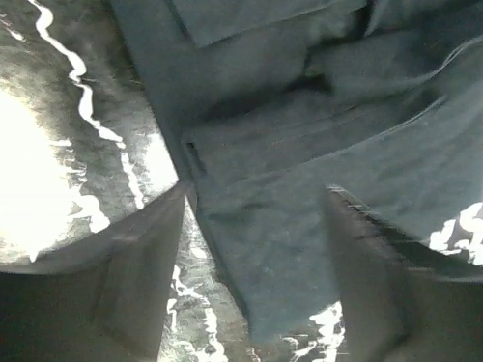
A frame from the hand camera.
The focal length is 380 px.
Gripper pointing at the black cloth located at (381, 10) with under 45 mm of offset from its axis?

No

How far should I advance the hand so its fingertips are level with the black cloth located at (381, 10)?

12.7 cm

